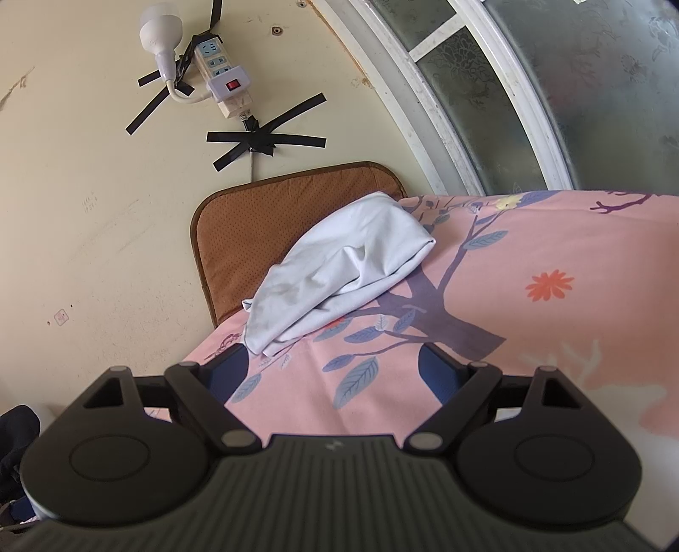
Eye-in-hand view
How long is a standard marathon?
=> A standard marathon is about 42.2 kilometres long.
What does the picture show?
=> A black gripper faces a bed with a pink patterned sheet, with a white cloth on it and a power strip taped to the wall behind.
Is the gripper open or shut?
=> Open
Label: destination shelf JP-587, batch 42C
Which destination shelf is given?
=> JP-587
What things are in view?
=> Bed sheet, white cloth, brown padded panel, power strip, black tape, window, gripper
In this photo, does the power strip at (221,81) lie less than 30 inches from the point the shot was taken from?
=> yes
